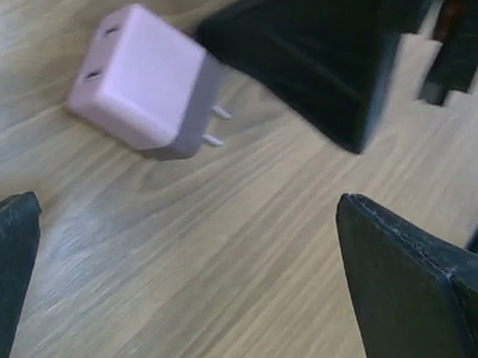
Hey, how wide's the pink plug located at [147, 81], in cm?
4.9 centimetres
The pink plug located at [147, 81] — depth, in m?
0.183 metres
